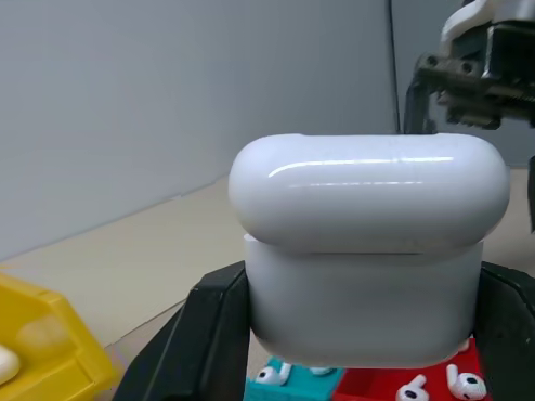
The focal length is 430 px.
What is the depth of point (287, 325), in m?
0.089
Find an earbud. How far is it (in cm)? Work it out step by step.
Pixel: (467, 386)
Opposite edges: (458, 398), (470, 373)
Size in pixels = √((470 − 458)² + (398 − 373)²) = 28 px
Physical size ≈ 1.5 cm
Distance from the camera = focal length × physical size / size in pixels = 430 × 1.5 / 28 = 23.0 cm
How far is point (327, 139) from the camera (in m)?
0.080
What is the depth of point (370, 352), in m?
0.090
